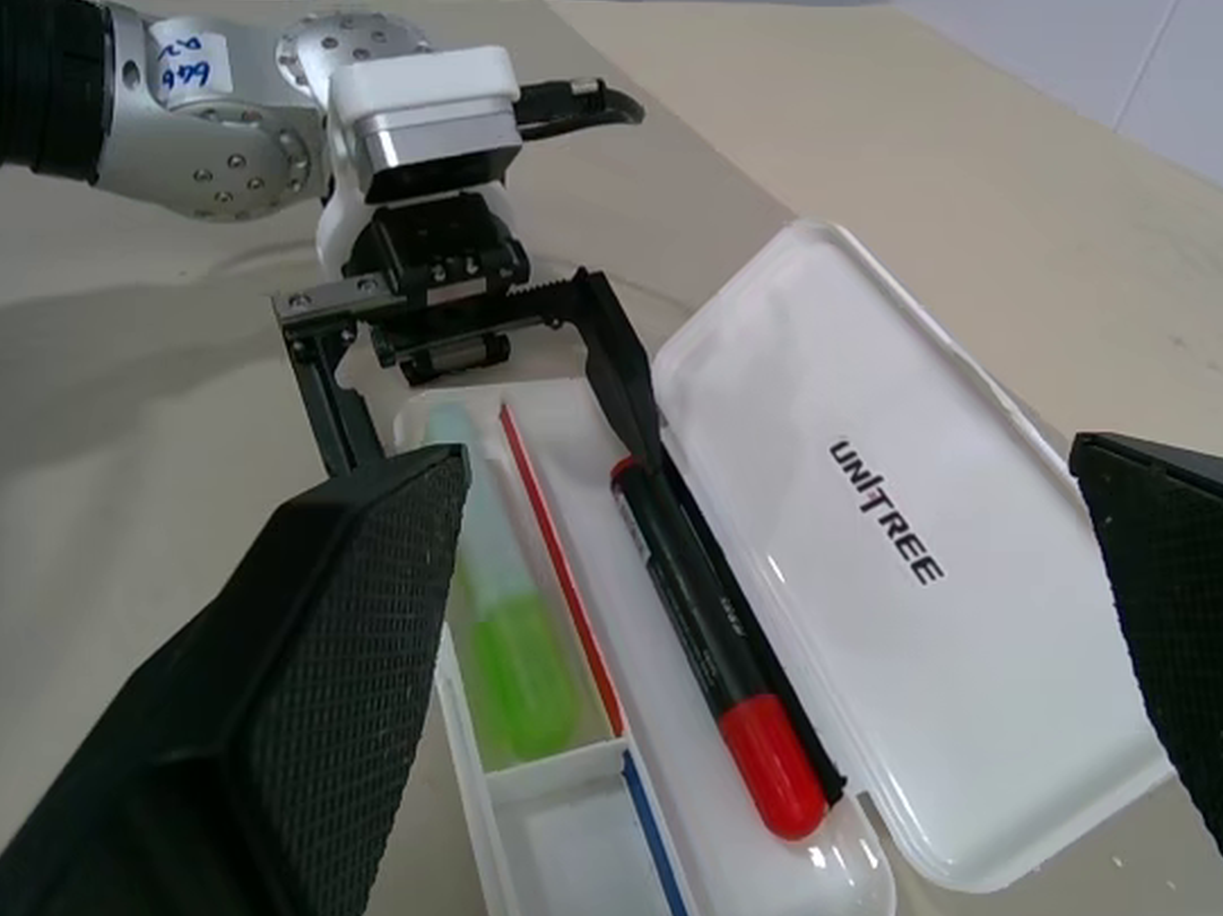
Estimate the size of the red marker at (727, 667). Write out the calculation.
Actual span ≈ 12.5 cm
Endpoints: (629, 460), (806, 834)
Apparent span = √((806 − 629)² + (834 − 460)²) = 414 px
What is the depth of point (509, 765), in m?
0.232
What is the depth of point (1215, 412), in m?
0.426
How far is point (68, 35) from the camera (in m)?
0.263
